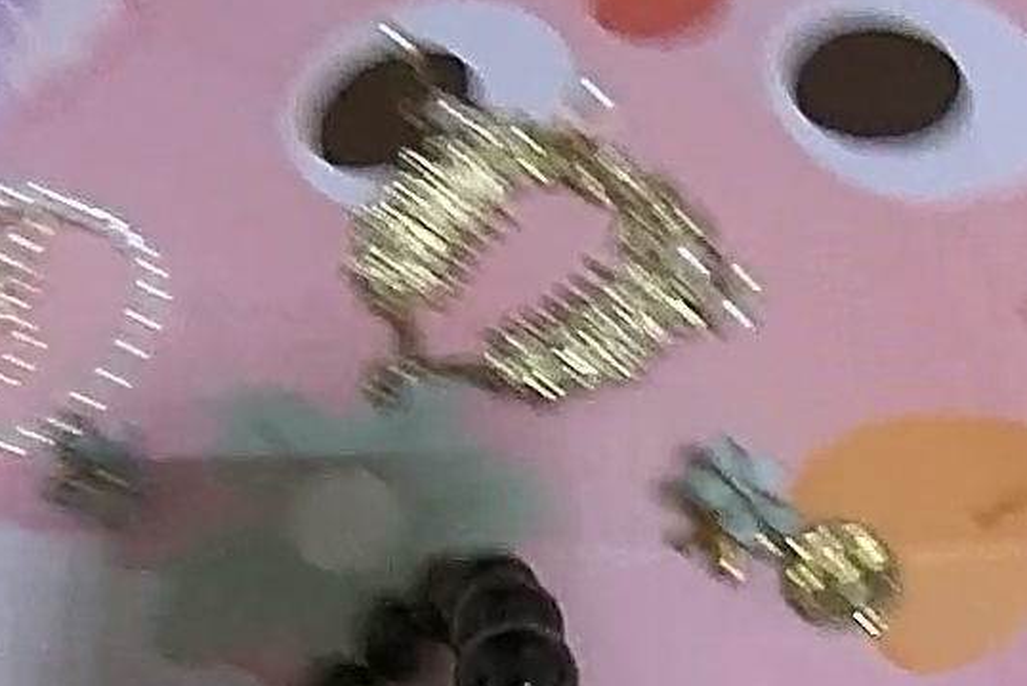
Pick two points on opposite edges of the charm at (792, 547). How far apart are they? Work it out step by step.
Actual size ≈ 4.5 cm
Opposite edges: (678, 479), (892, 608)
Apparent size = √((892 - 678)² + (608 - 479)²) = 250 px
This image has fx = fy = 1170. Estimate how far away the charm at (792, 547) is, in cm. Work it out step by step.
Depth = focal length × actual size / apparent size = 1170 × 4.5 / 250 = 21.1 cm
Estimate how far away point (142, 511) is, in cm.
23.0
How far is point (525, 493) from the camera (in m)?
0.217
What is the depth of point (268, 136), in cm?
26.7
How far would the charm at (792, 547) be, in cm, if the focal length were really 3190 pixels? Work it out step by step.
Depth = focal length × actual size / apparent size = 3190 × 4.5 / 250 = 57.4 cm
